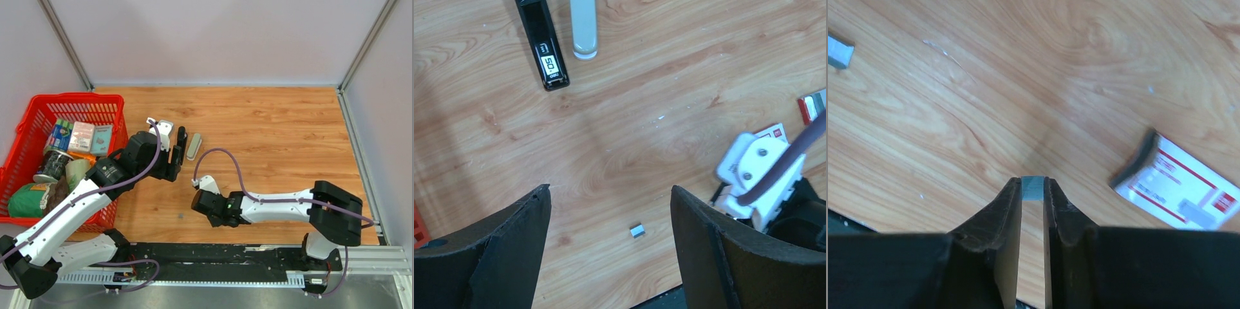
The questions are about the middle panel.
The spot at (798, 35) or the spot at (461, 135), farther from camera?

The spot at (798, 35)

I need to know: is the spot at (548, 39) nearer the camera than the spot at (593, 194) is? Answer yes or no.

Yes

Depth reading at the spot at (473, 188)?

33 cm

